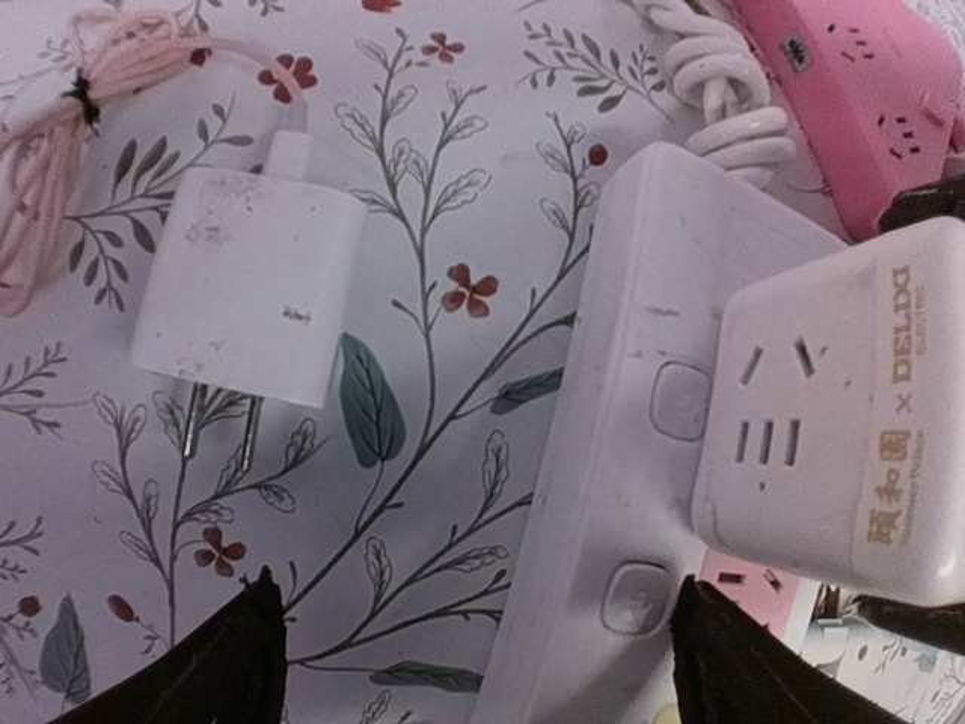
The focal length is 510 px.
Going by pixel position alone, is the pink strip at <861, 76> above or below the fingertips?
above
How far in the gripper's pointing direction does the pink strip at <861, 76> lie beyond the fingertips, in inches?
4 in
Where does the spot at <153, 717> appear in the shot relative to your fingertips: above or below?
below
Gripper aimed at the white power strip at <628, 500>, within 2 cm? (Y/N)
N
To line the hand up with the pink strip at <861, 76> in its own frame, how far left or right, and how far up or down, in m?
0.14 m right / 0.12 m up
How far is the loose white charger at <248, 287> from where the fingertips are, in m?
0.08 m
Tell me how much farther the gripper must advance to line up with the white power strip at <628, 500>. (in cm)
1 cm
